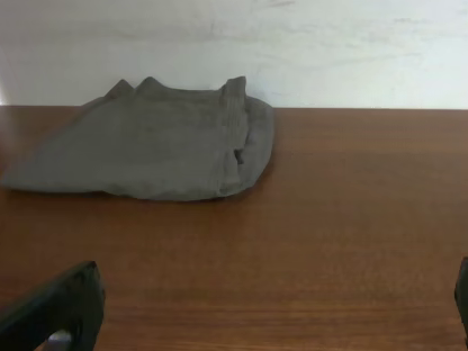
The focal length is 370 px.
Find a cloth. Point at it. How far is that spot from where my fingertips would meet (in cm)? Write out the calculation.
Where the fingertips would meet: pixel (279, 278), depth ≈ 9.5 cm
Cloth: pixel (160, 143), depth ≈ 47.0 cm
Forward = object depth - fingertip depth = 47.0 - 9.5 = 37.5 cm
Right of the fingertips ≈ -15.7 cm
Down from the fingertips ≈ -4.1 cm
Distance = √(forward² + right² + down²) = √(37.5² + (-15.7)² + (-4.1)²) = 40.9 cm
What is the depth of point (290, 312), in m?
0.28
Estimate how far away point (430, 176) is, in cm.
44.6
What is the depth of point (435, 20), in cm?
55.4
